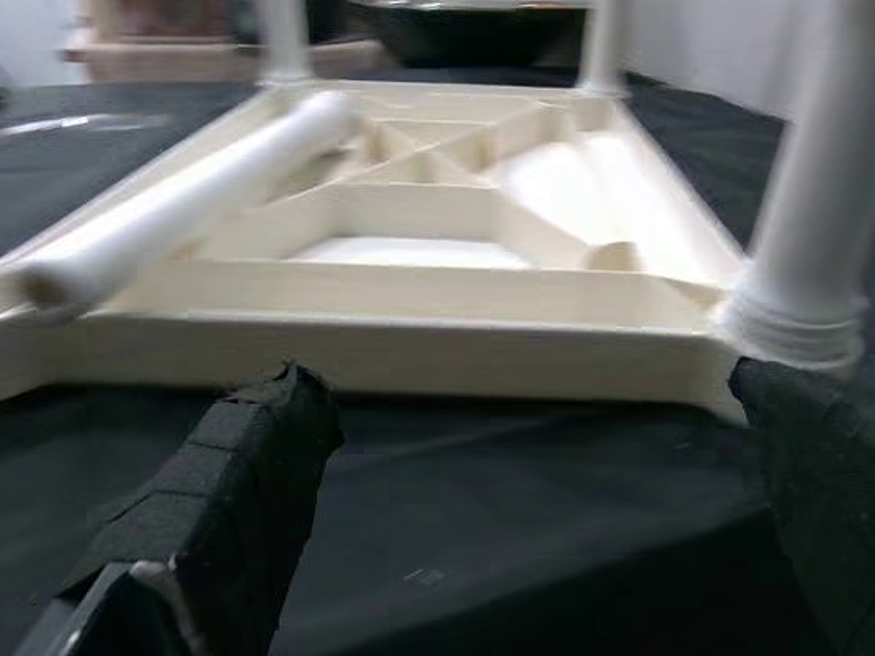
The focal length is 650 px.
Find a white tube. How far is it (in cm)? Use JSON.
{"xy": [68, 276], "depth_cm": 20.6}
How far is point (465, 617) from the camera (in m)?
0.172
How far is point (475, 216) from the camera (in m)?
0.361
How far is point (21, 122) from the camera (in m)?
0.581
